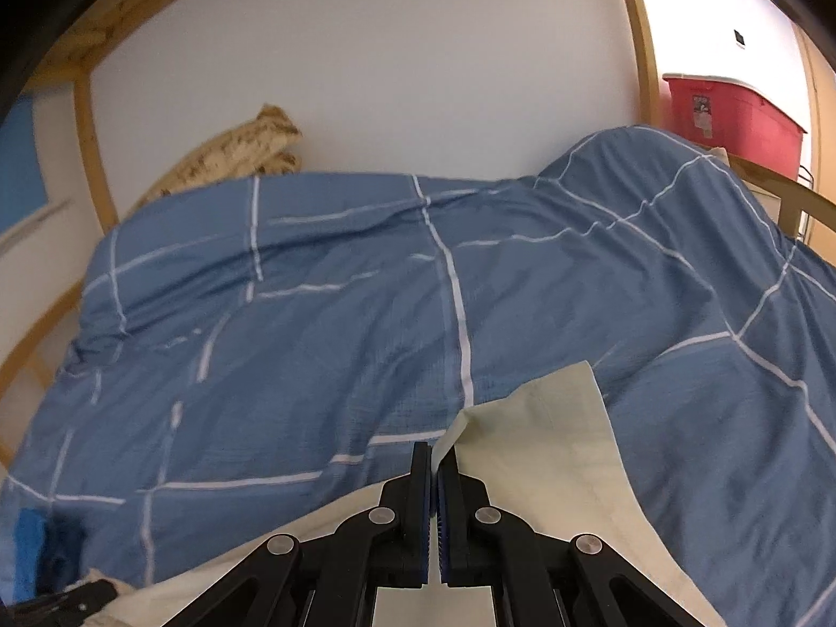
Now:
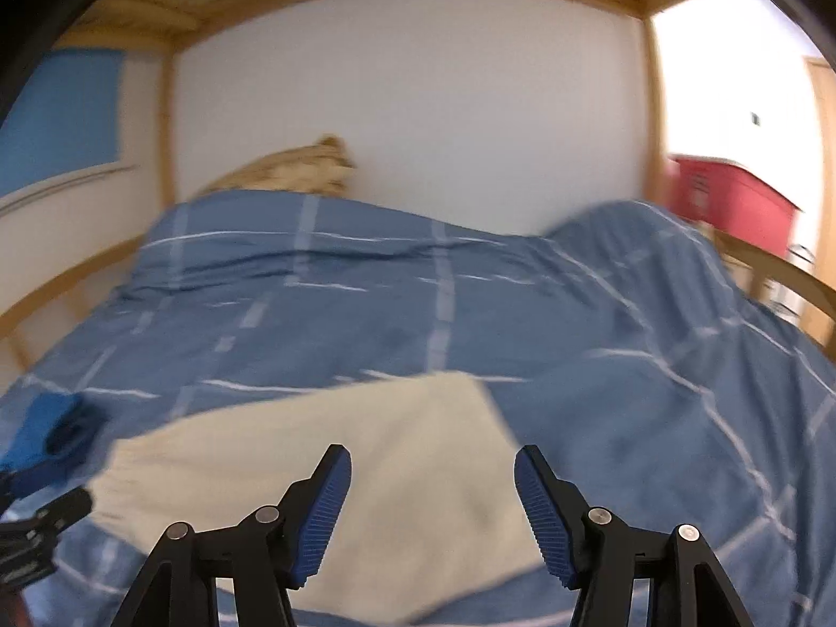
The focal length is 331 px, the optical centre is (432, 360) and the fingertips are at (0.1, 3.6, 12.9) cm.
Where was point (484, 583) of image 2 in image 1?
out of view
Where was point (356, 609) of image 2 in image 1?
out of view
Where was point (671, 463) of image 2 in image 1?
[784, 496]
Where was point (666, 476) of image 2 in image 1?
[780, 517]
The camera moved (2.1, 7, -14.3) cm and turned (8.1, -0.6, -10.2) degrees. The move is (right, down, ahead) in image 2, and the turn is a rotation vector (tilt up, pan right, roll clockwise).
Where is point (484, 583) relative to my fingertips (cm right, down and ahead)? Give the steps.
Same point in image 1: out of view, so can't triangulate
Depth ≈ 17.7 cm
Right of the camera ≈ 3.3 cm
Down from the camera ≈ 14.5 cm
From the fingertips = (right, down, depth) − fingertips = (3.3, 14.5, 17.7) − (0.1, 3.6, 12.9) = (3.2, 10.9, 4.8) cm
Between the fingers? no
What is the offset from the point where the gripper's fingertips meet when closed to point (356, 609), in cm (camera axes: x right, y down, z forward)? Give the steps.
Same point in image 1: out of view, so can't triangulate
Depth ≈ 15.3 cm
Right of the camera ≈ -4.5 cm
Down from the camera ≈ 14.9 cm
From the fingertips = (right, down, depth) − fingertips = (-4.5, 14.9, 15.3) − (0.1, 3.6, 12.9) = (-4.6, 11.3, 2.4) cm
Between the fingers? no
